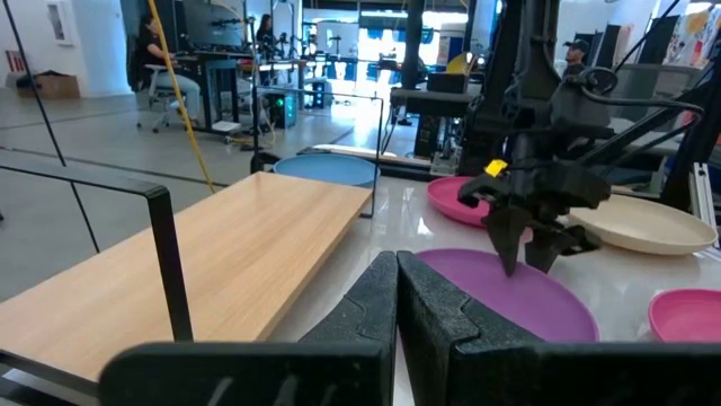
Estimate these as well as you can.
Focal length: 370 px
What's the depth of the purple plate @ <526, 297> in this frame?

Roughly 390 millimeters

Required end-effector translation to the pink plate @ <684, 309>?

Right 327 millimeters, down 176 millimeters, forward 225 millimeters

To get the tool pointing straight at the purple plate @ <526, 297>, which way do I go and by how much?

Right 164 millimeters, down 170 millimeters

